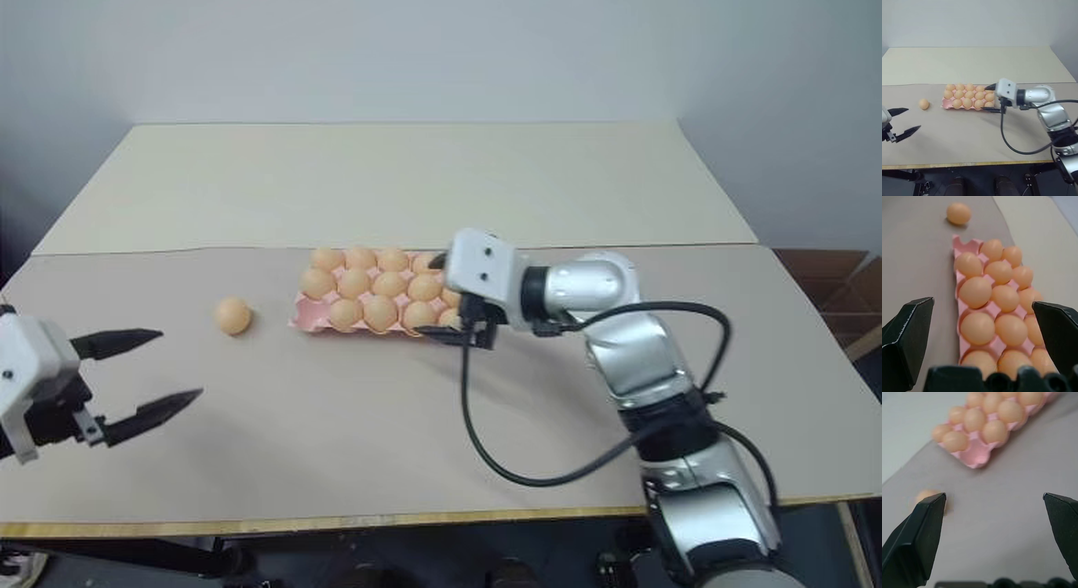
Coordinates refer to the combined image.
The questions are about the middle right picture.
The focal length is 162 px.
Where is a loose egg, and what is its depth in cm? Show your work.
Position in the image: (958, 212)
Opposite edges: (946, 214), (971, 214)
Apparent size = 971 - 946 = 25 px
True size ≈ 5.0 cm
Distance = focal length * true size / apparent size = 162 * 5.0 / 25 = 32.4 cm
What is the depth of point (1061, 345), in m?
0.074
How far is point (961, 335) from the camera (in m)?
0.182
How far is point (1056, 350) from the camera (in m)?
0.078
